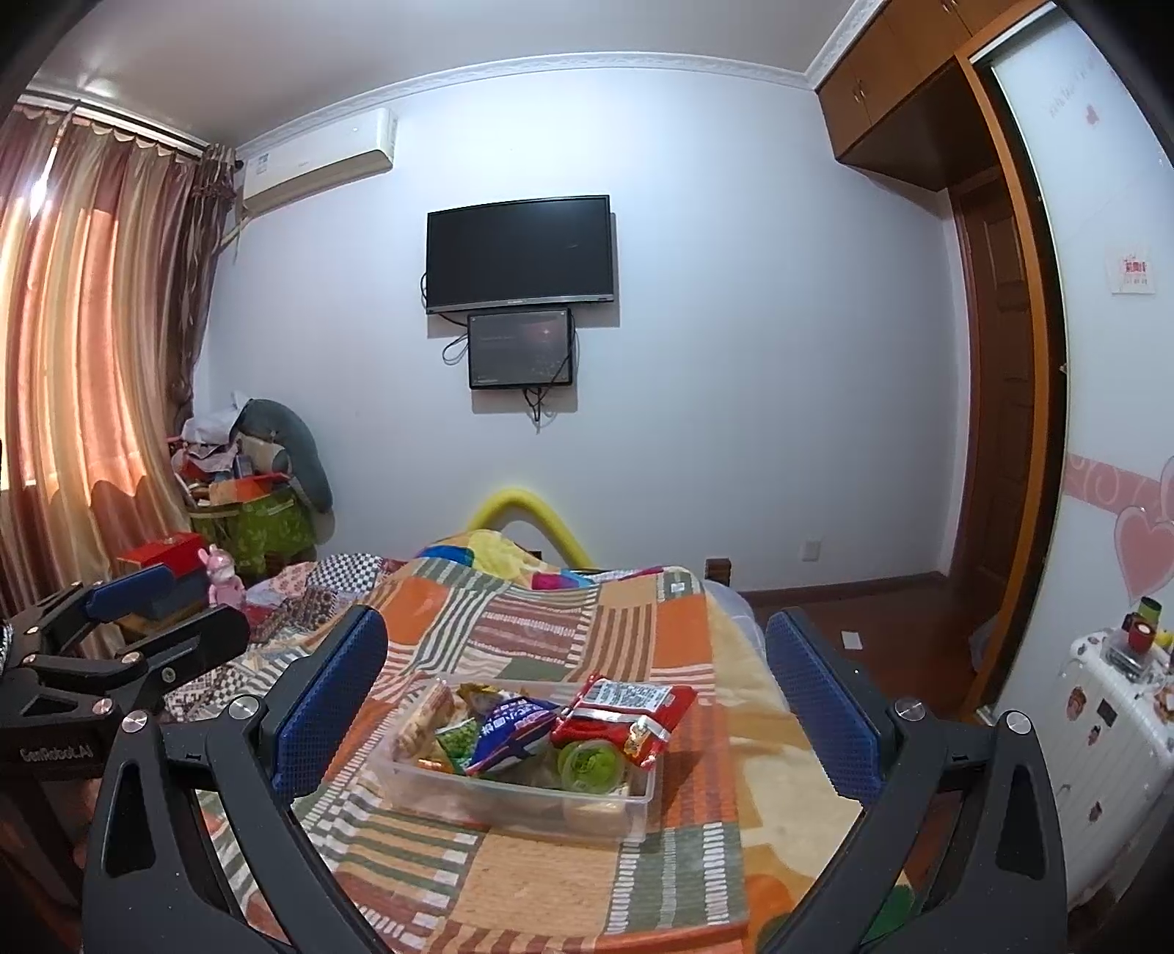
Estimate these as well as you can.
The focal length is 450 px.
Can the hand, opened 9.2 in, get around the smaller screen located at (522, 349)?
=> No
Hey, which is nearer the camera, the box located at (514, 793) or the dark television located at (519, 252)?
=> The box
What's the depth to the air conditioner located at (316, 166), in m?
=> 1.375 m
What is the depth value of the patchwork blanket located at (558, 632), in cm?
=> 78.0 cm
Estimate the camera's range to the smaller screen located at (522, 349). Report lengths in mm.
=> 1589 mm
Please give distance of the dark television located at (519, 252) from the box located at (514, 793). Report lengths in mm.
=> 1653 mm
